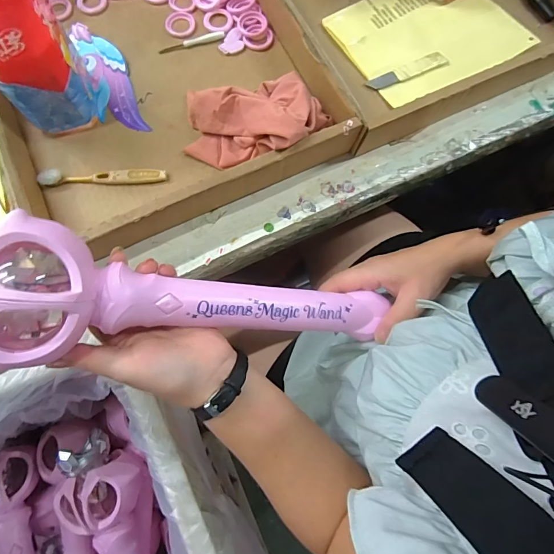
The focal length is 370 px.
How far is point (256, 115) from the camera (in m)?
0.36
